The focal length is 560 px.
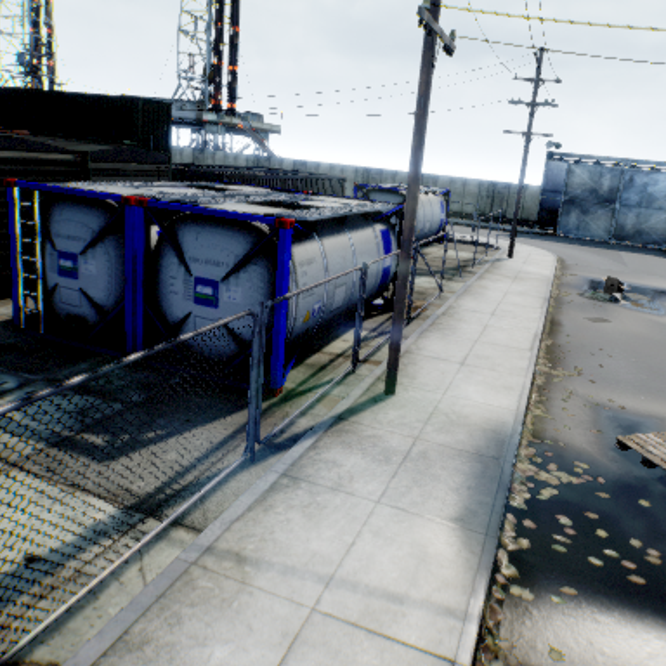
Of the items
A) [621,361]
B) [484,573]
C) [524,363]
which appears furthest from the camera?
[621,361]

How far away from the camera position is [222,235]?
9487 mm

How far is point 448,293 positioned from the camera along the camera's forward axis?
59.9 feet

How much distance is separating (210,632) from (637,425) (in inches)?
330

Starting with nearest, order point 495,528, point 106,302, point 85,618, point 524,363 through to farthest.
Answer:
point 85,618
point 495,528
point 106,302
point 524,363

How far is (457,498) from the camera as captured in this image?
7.17m

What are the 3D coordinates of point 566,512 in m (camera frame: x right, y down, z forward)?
(3.14, 2.37, 7.36)

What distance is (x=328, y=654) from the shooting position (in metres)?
4.93

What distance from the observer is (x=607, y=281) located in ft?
68.7

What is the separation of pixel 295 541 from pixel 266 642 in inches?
51.1

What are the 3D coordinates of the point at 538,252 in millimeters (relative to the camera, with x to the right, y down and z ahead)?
(11636, -4605, 30096)

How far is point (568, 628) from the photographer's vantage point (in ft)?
18.2

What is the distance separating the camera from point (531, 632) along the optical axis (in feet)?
18.0

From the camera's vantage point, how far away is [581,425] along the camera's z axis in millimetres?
9881

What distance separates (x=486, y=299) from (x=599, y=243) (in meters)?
26.2

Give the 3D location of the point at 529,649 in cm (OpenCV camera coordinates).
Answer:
(187, 294, 529)

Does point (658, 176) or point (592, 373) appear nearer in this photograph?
point (592, 373)

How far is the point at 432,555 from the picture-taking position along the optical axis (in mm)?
6137

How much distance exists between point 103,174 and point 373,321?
8672 mm

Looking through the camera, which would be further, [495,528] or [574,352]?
[574,352]

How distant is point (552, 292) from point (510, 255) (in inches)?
271

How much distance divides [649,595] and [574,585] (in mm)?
806

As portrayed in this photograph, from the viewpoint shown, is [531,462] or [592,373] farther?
[592,373]
